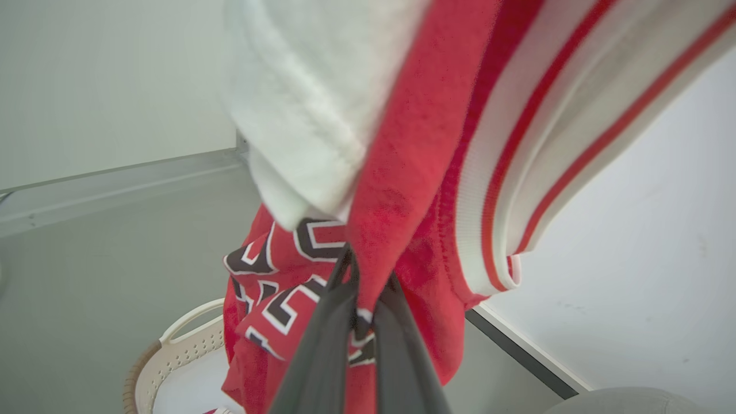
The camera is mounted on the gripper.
the spot at pixel (118,283) depth (from camera): 45 cm
the spot at pixel (110,15) range from camera: 43 cm
depth reading for the spot at pixel (75,321): 38 cm
